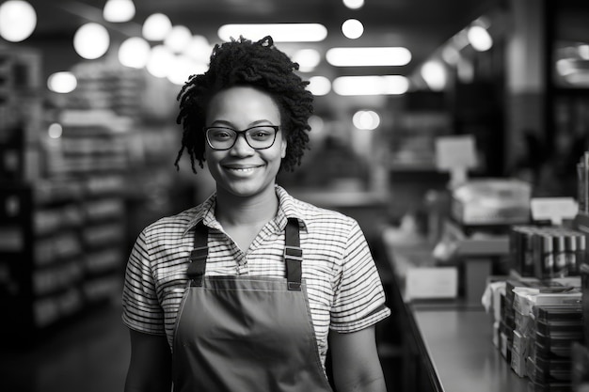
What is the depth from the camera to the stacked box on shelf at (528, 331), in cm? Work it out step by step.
Edges: (528, 287), (528, 376)
Actual size parallel to the image plane ≈ 27.1 cm
Size in pixels = 376 - 287 = 89 px
Focal length ≈ 690 px
Depth = focal length · actual size / size in pixels = 690 · 27.1 / 89 = 210.1 cm
